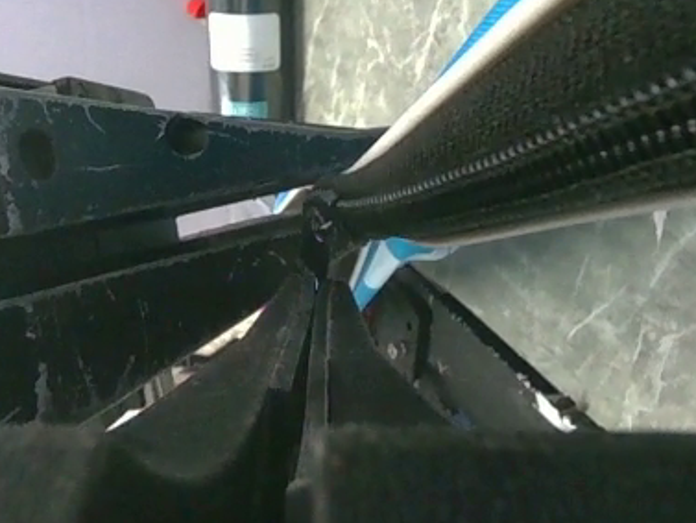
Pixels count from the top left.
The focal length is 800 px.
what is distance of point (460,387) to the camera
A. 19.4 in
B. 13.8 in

A. 19.4 in

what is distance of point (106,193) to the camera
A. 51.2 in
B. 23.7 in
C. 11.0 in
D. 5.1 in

D. 5.1 in

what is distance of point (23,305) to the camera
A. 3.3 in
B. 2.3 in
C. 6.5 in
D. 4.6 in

D. 4.6 in

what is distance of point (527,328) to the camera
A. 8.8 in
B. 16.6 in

B. 16.6 in

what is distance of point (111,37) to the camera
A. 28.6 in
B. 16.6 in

A. 28.6 in

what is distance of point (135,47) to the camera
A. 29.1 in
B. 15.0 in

A. 29.1 in

